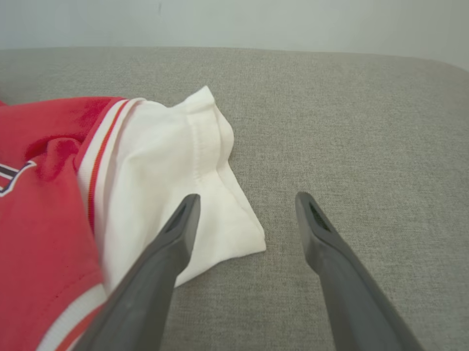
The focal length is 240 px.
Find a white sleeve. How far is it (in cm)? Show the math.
Position in the image: (178, 165)
Edges: (95, 203), (235, 178)
Span in the image = √((235 - 95)² + (203 - 178)²) = 142 px
Actual span ≈ 8.0 cm
Depth = focal length · actual span / span in the image = 240 · 8.0 / 142 = 13.5 cm
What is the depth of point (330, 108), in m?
0.217
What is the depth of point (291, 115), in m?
0.207
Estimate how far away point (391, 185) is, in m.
0.167
